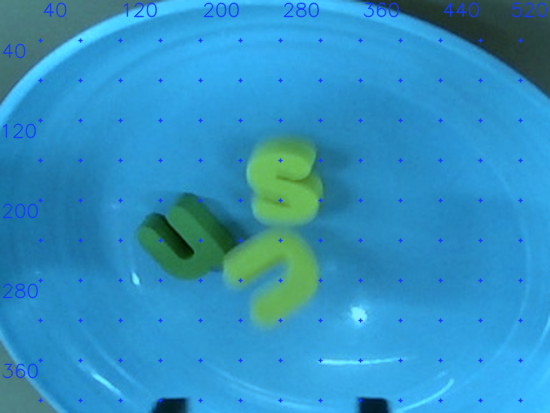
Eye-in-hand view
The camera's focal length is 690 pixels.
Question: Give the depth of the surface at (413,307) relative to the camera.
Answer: 21.4cm

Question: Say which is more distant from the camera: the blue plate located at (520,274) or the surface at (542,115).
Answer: The blue plate located at (520,274)

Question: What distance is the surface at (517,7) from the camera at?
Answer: 16.3cm

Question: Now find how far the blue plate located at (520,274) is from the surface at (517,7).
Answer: 7.7cm

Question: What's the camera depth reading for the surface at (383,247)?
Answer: 20.5cm

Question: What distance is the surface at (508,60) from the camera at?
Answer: 17.1cm

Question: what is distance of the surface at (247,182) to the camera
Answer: 20.2cm

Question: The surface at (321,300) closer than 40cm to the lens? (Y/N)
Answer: Y

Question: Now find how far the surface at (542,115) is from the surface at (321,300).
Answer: 9.7cm

